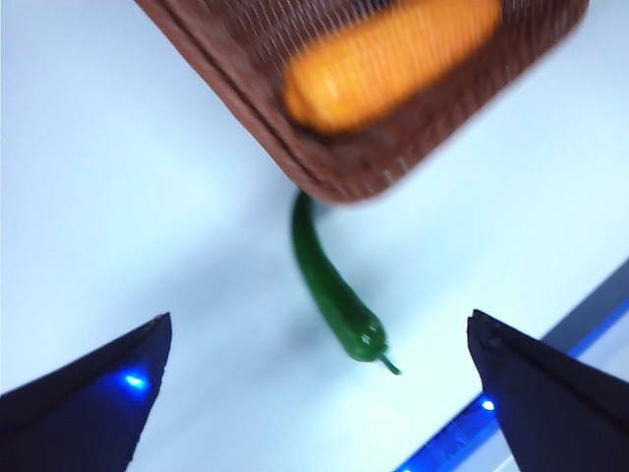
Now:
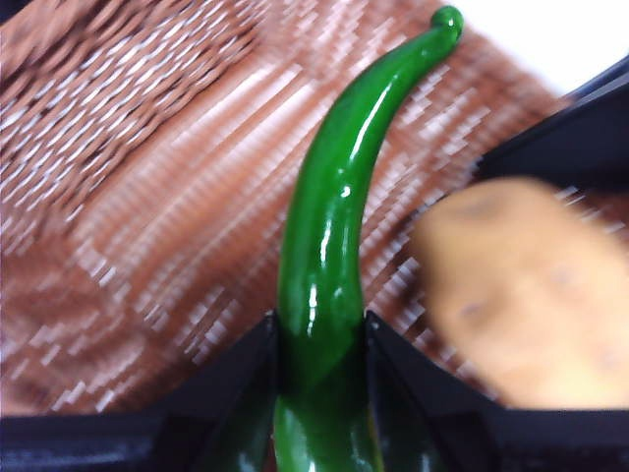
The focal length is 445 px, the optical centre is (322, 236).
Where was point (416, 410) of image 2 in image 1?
on the gripper
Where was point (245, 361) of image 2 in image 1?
on the gripper
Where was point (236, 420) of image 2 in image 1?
on the gripper
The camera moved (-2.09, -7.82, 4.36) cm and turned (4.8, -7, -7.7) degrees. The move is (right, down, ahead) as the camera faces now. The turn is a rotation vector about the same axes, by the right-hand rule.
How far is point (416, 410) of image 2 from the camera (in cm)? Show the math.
Same point in image 1: it moves with the camera, so can't triangulate
Estimated depth ≈ 8.7 cm
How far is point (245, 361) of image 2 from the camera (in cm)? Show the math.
Same point in image 1: it moves with the camera, so can't triangulate
Estimated depth ≈ 10.6 cm
